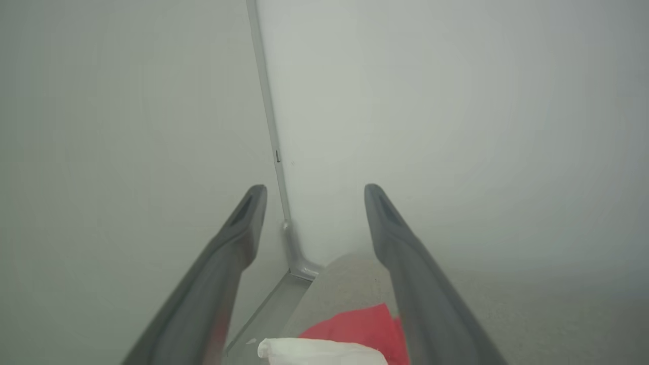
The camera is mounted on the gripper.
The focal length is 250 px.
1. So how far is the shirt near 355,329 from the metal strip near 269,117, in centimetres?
roughly 53.0 centimeters
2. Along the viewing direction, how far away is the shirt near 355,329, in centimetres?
Looks like 27.0 centimeters.
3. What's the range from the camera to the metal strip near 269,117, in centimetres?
The camera is 65.2 centimeters from the metal strip near 269,117.
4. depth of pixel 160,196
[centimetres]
Roughly 42.8 centimeters.
